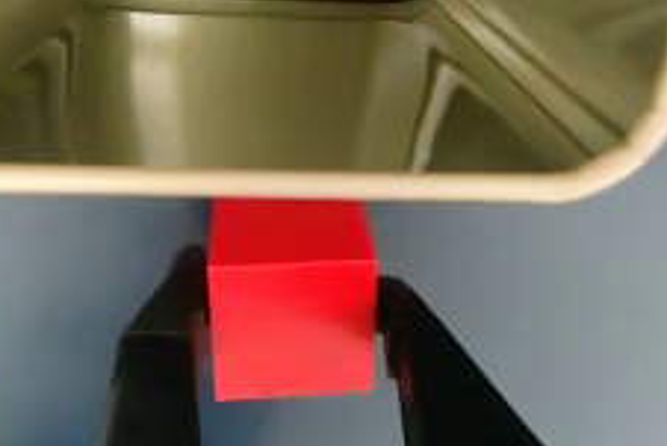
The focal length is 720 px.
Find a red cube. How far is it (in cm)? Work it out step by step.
Position in the image: (293, 302)
Edge pixels: (208, 299), (376, 299)
Size in the image = 376 - 208 = 168 px
Real size ≈ 3.1 cm
Distance = focal length · real size / size in the image = 720 · 3.1 / 168 = 13.3 cm
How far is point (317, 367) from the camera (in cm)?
14.0
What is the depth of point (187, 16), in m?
0.145
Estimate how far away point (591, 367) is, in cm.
19.9
